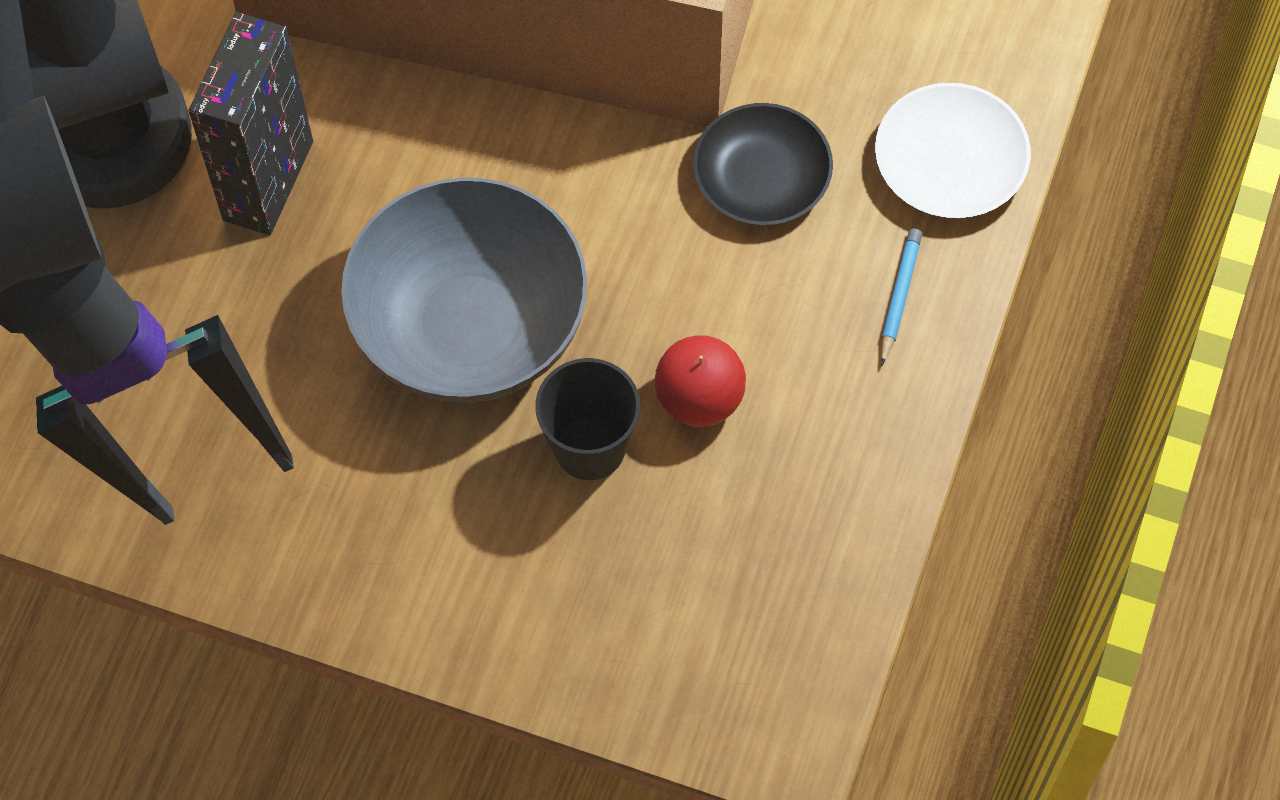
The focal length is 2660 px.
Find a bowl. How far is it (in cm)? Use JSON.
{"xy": [953, 150], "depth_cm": 210.1}
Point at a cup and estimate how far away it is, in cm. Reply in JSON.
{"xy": [588, 416], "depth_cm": 200.7}
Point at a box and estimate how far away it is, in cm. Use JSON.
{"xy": [252, 123], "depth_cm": 195.0}
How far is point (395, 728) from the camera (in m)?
2.885
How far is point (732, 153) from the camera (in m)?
2.101
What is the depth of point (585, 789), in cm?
285.5
